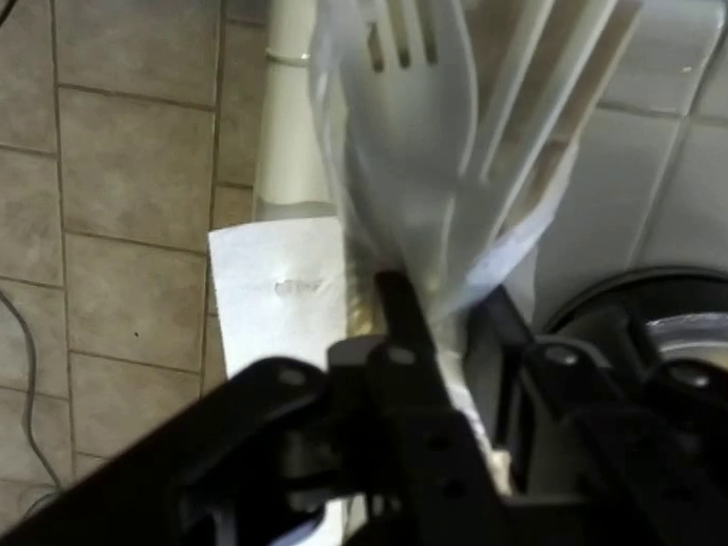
Operator: What depth does the camera see pixel (237, 341) at? Round it.
Robot: 0.4 metres
Operator: Compare the depth of pixel (147, 160) and pixel (566, 210). Which is farther?
Robot: Pixel (147, 160)
Operator: Work out whether pixel (632, 185) or pixel (187, 117) is the more distant one.
Robot: Pixel (187, 117)
Operator: Compute the depth of pixel (95, 56) in camera coordinates. Round it.
Robot: 1.3 metres
